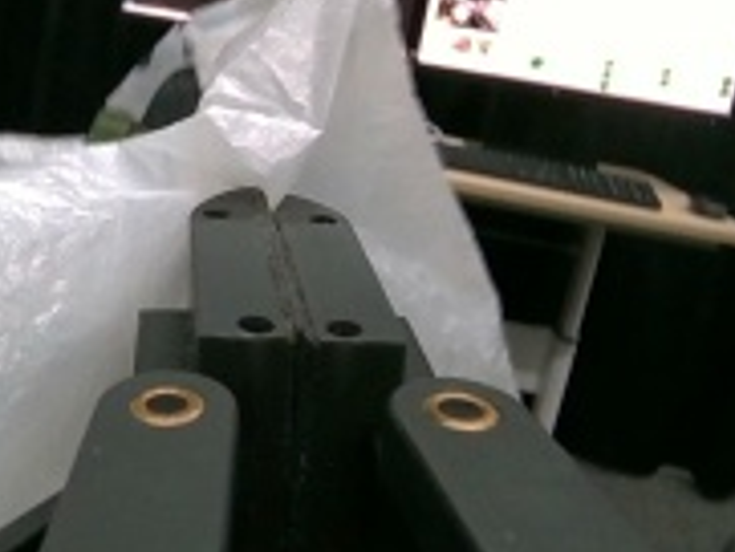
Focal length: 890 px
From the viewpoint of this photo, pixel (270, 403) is 0.3 feet away.
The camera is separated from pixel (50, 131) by 6.8 feet.
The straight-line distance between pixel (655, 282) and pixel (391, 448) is 7.1 feet.
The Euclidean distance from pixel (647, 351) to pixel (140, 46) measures 4.5 feet.
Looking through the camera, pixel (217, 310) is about 0.3 feet away.
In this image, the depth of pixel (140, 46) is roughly 6.6 feet.
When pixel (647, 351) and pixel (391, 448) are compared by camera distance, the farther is pixel (647, 351).
